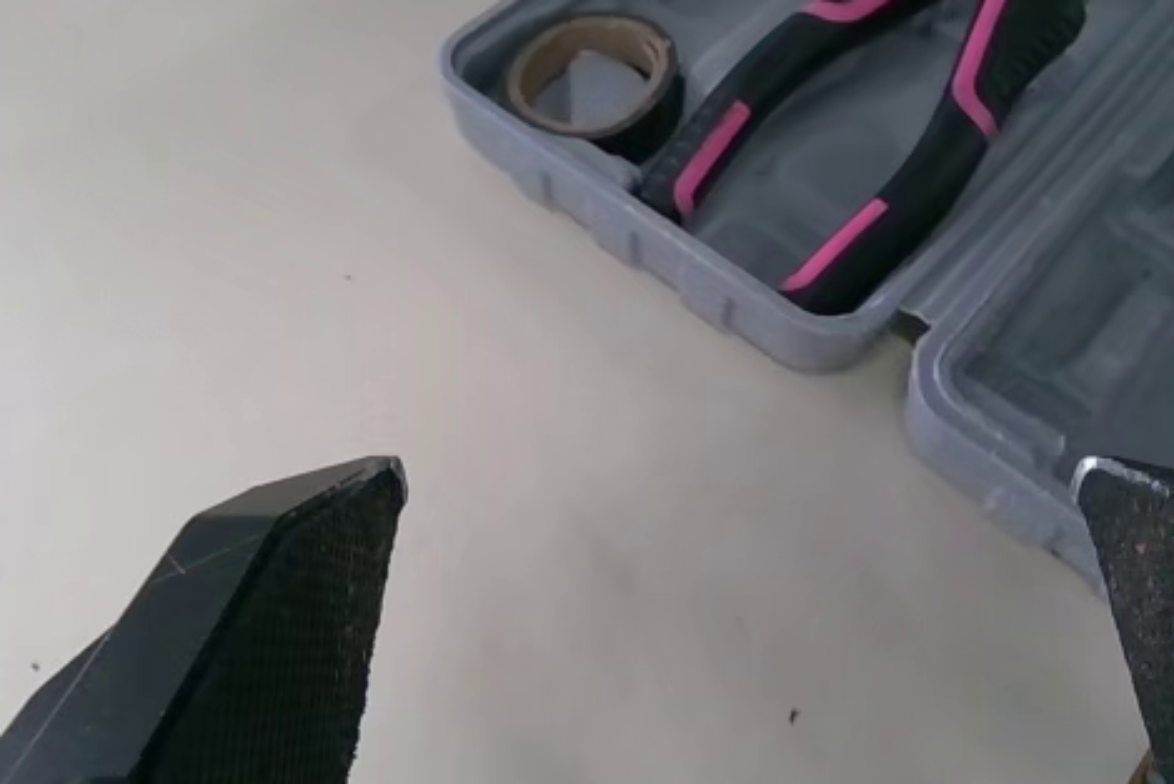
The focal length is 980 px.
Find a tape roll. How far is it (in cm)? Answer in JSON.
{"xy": [632, 41], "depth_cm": 23.7}
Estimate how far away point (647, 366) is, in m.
0.204
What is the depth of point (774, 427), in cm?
19.9
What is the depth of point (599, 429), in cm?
19.6
